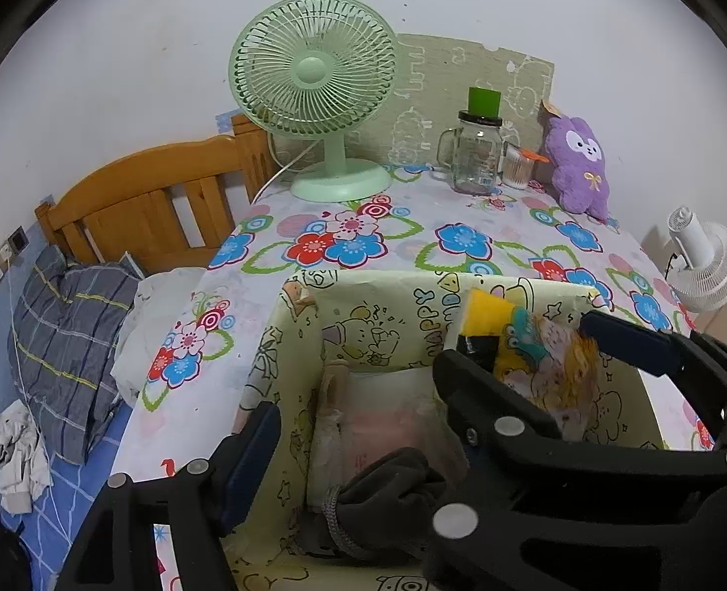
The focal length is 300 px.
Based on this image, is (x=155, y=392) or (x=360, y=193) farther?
(x=360, y=193)

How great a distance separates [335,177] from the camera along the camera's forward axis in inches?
18.91

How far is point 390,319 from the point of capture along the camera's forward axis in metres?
0.18

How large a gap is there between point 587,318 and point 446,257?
0.23 meters

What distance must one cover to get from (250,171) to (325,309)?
51.4cm

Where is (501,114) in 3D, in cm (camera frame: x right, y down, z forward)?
(27.2, -37.3, 48.8)

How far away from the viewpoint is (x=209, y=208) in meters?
0.63

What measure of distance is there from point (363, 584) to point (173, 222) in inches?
32.43

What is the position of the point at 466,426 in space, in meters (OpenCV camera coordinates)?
(0.026, 0.033, 0.069)

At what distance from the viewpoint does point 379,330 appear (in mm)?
184

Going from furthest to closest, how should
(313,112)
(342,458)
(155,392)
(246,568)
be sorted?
(313,112) > (155,392) > (342,458) > (246,568)

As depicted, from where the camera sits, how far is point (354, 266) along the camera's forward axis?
0.33 meters

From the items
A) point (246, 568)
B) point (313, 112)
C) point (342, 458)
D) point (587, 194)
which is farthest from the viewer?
point (587, 194)

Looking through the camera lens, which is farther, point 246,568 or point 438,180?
point 438,180

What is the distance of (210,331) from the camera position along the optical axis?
0.27 m

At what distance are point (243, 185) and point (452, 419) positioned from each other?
0.68 m

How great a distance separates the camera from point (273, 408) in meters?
0.10

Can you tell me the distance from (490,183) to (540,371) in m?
0.43

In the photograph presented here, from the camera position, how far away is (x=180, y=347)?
256mm

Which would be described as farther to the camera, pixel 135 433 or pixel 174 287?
pixel 174 287

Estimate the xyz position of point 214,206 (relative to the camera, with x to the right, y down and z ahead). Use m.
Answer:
(-0.346, -0.215, 0.629)

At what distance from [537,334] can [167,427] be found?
0.866 ft

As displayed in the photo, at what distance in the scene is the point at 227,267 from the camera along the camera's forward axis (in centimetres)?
34.7
